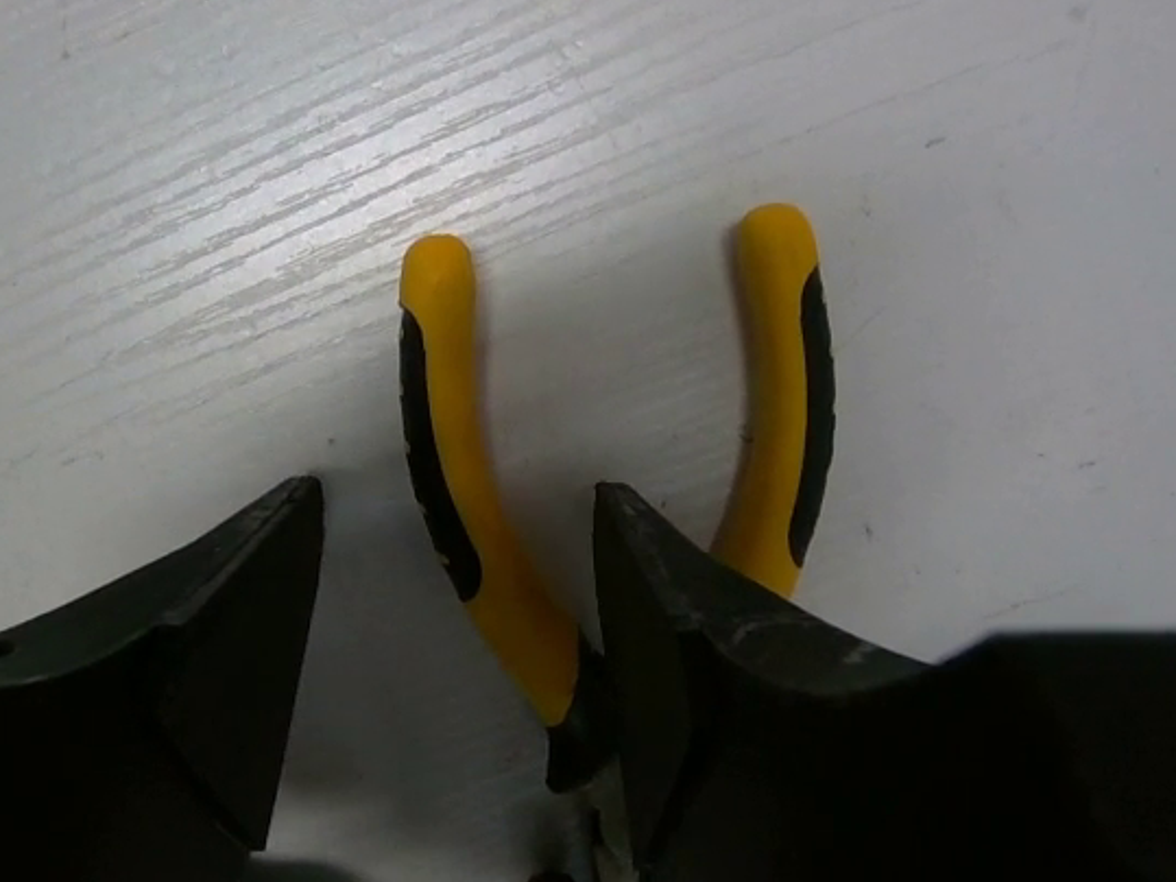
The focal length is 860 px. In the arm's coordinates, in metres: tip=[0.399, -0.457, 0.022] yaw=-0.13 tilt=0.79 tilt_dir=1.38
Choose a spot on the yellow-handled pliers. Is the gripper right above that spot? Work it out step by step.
Yellow-handled pliers: at (459, 461)
Spot straight below the gripper: (454, 499)
Offset right in the image ~ 0.000 m
Offset up in the image ~ 0.009 m
Image right, in the arm's axes = (cos(yaw), sin(yaw)) = (cos(-0.13), sin(-0.13)) = (0.992, -0.130)
Image up, in the arm's axes = (-sin(yaw), cos(yaw)) = (0.130, 0.992)
Move = offset right * image right + offset up * image up = 0.000 * (0.992, -0.130) + 0.009 * (0.130, 0.992) = (0.001, 0.009) m
Target = tip + move = (0.399, -0.457) + (0.001, 0.009) = (0.400, -0.448) m
Length of the move = sqrt(0.001**2 + 0.009**2) = 0.009 m
Lined up (within 0.02 m)? 0.009 < 0.02, so yes
